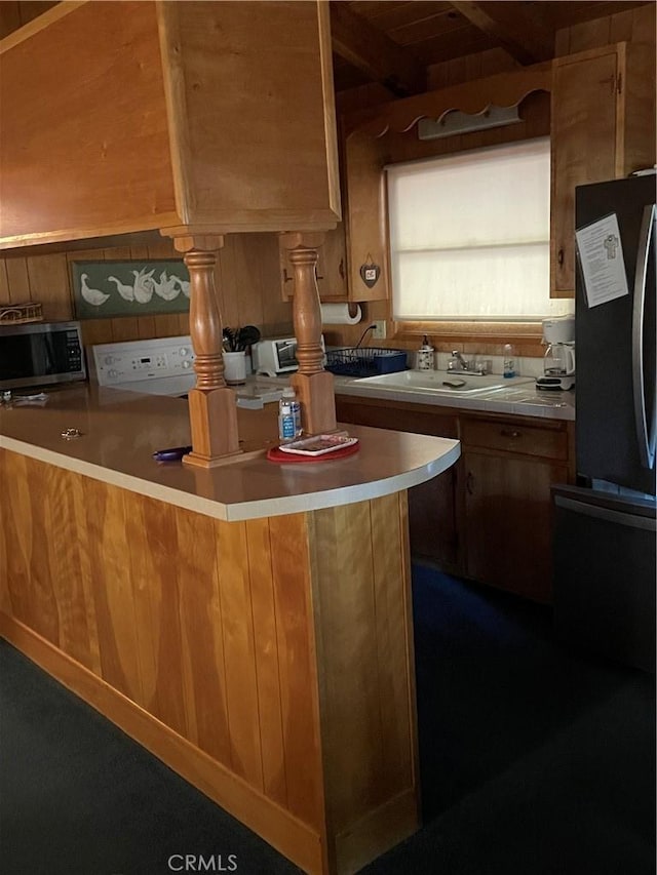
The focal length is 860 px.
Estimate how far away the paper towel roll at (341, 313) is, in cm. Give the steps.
Edge pixels: (321, 314), (362, 314)
Physical size ~ 23.2 cm
Apparent size = 362 - 321 = 41 px
Distance = focal length * physical size / apparent size = 860 * 23.2 / 41 = 486.6 cm
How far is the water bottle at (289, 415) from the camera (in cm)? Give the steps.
Edge pixels: (287, 387), (291, 442)
Physical size ~ 14.9 cm
Apparent size = sqrt((291 - 287)**2 + (442 - 387)**2) = 55 px
Distance = focal length * physical size / apparent size = 860 * 14.9 / 55 = 233.0 cm
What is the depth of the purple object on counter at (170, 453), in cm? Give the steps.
Edge pixels: (152, 456), (191, 451)
Physical size ~ 10.3 cm
Apparent size = sqrt((191 - 152)**2 + (456 - 451)**2) = 39 px
Distance = focal length * physical size / apparent size = 860 * 10.3 / 39 = 227.1 cm
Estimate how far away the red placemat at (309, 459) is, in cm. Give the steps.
Edge pixels: (266, 457), (357, 450)
Physical size ~ 23.3 cm
Apparent size = sqrt((357 - 266)**2 + (457 - 450)**2) = 91 px
Distance = focal length * physical size / apparent size = 860 * 23.3 / 91 = 220.2 cm
